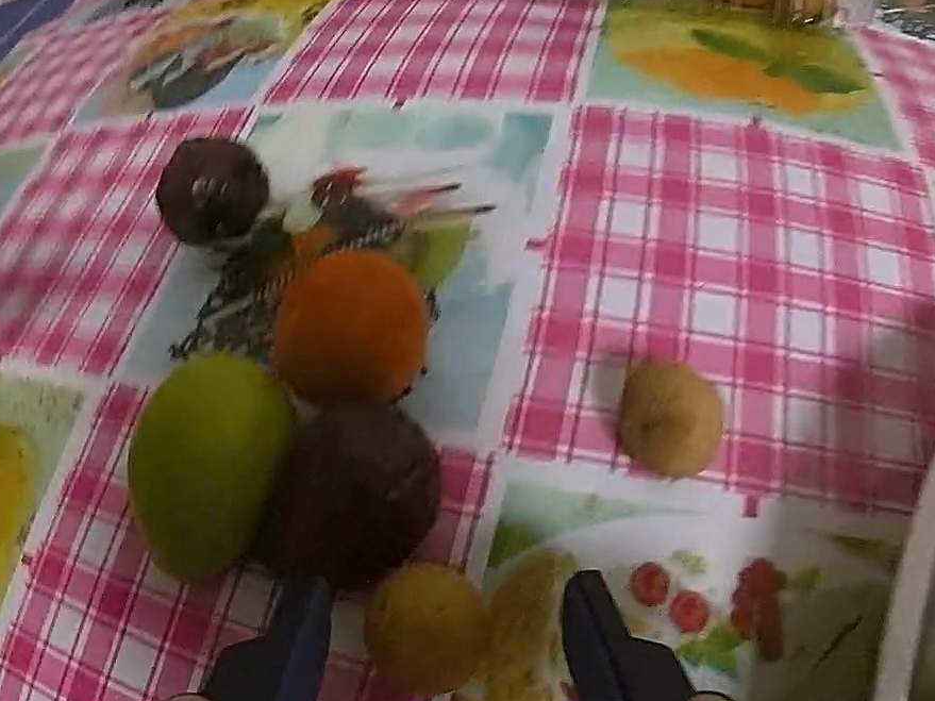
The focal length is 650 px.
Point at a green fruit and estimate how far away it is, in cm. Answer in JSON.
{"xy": [215, 431], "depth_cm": 13.1}
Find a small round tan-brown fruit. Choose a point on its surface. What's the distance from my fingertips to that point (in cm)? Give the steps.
Where the fingertips would meet: at (444, 600), depth ≈ 12.9 cm
Small round tan-brown fruit: at (669, 406), depth ≈ 13.1 cm
Forward = object depth - fingertip depth = 13.1 - 12.9 = 0.2 cm
Right of the fingertips ≈ 4.7 cm
Down from the fingertips ≈ -3.9 cm
Straight-line distance = sqrt(forward^2 + right^2 + down^2) = sqrt(0.2^2 + 4.7^2 + (-3.9)^2) = 6.1 cm
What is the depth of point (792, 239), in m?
0.16
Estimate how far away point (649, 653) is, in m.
0.09
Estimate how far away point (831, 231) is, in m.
0.16
